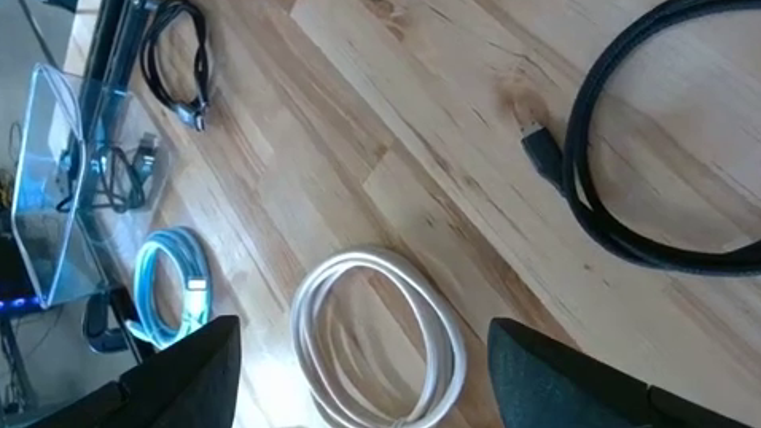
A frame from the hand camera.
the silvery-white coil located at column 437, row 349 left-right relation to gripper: Right.
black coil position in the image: column 704, row 147
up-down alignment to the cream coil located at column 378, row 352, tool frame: Down: 130 mm.
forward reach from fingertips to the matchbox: Matchbox not found.
